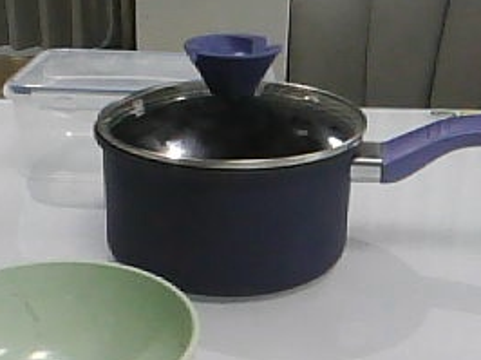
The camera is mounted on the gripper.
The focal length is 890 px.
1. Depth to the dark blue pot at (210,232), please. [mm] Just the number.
521
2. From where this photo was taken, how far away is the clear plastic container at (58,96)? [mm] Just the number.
671
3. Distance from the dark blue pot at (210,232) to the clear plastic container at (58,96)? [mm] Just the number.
215
